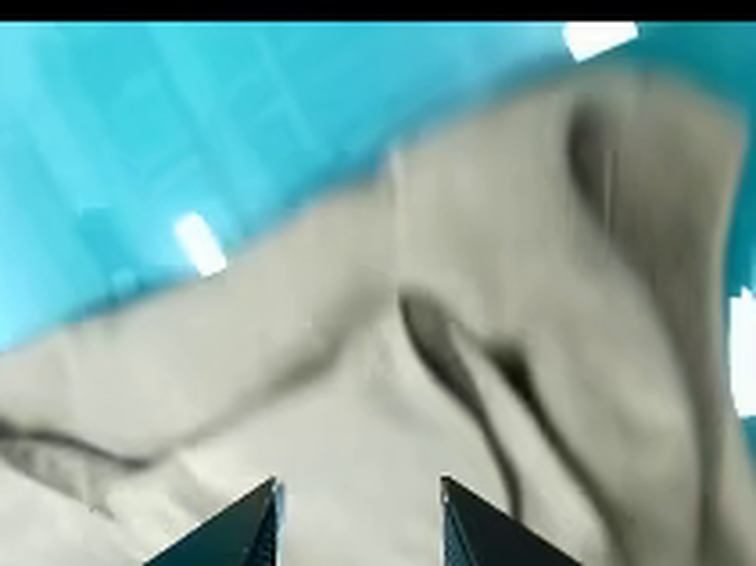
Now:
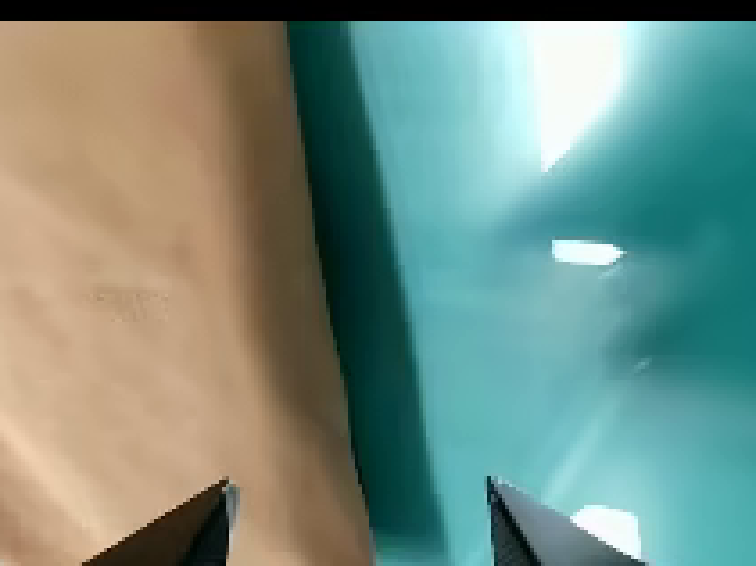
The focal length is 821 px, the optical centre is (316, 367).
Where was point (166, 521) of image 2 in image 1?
on the gripper
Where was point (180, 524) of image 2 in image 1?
on the gripper
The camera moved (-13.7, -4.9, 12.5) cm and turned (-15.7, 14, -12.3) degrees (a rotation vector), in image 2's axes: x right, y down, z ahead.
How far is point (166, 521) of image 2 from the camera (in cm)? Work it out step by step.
Match in image 1: it moves with the camera, so can't triangulate
Depth by eye: about 16.8 cm
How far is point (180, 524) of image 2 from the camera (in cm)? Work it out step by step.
Match in image 1: it moves with the camera, so can't triangulate
Depth by eye: about 16.7 cm
